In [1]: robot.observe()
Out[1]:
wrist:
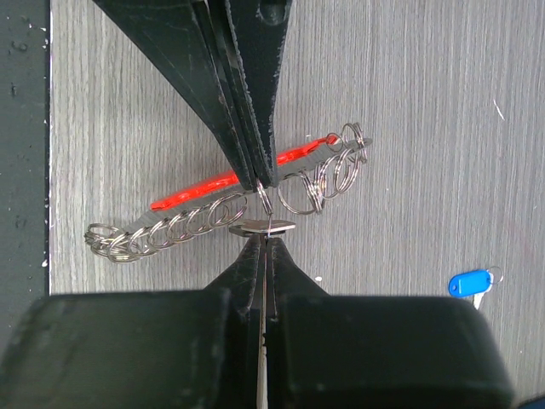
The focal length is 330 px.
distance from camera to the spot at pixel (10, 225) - 20.1 centimetres
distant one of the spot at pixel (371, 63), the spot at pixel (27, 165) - the spot at pixel (371, 63)
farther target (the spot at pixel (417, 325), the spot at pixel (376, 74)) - the spot at pixel (376, 74)
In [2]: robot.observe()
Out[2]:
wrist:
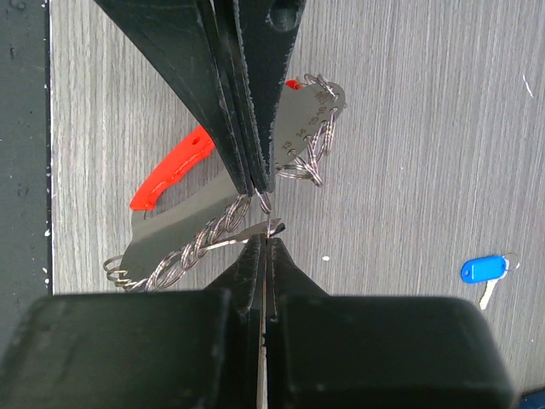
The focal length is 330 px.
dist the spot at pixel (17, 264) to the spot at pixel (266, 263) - 18.4 centimetres
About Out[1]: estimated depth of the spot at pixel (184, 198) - 22.2 centimetres
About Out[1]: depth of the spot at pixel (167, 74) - 9.0 centimetres
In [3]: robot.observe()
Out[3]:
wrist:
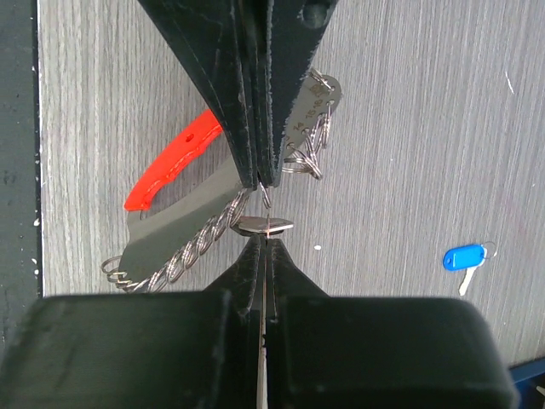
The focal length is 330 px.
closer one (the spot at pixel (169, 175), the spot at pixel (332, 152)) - the spot at pixel (169, 175)
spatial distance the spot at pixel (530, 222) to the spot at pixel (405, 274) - 16.7 centimetres
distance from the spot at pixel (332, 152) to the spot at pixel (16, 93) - 20.4 centimetres
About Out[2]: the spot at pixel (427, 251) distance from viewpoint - 28.8 centimetres
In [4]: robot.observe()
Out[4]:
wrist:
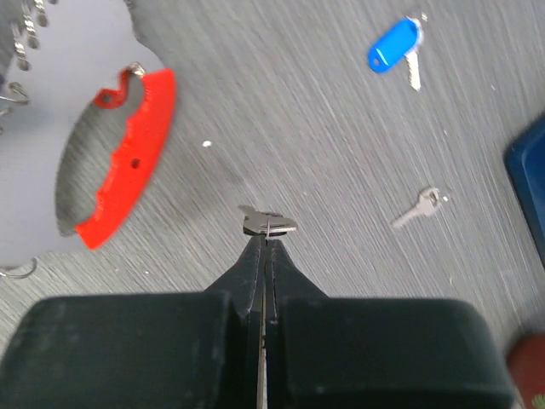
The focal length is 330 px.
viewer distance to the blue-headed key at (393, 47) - 25.1 centimetres
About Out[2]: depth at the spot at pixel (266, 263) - 10.8 centimetres
